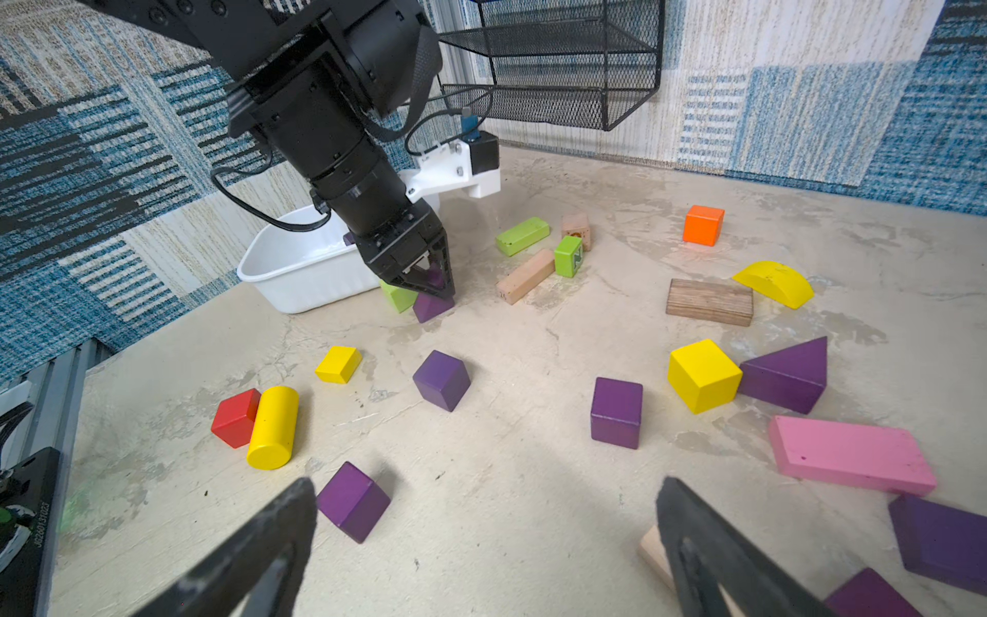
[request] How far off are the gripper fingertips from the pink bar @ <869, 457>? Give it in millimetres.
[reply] 224 millimetres.
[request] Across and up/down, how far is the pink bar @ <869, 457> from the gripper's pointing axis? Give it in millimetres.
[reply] Right: 203 millimetres, down: 63 millimetres.
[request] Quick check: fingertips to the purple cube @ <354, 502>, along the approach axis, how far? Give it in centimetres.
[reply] 7.8 centimetres.
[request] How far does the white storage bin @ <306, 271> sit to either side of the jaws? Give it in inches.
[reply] Left: 8.0 inches.
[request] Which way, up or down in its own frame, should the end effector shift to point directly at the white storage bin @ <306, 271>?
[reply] Down.
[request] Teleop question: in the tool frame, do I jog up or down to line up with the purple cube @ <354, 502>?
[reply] Down.
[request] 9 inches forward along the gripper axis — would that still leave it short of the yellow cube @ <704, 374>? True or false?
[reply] False.
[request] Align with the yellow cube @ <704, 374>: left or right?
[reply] Right.
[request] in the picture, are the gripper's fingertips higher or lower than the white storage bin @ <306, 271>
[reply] Lower.
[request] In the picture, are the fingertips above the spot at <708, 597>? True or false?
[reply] True.
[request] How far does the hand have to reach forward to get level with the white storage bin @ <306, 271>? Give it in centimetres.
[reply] 29.2 centimetres.
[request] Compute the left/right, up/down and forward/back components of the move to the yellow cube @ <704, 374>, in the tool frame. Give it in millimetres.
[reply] Right: 138 millimetres, down: 49 millimetres, forward: 120 millimetres.
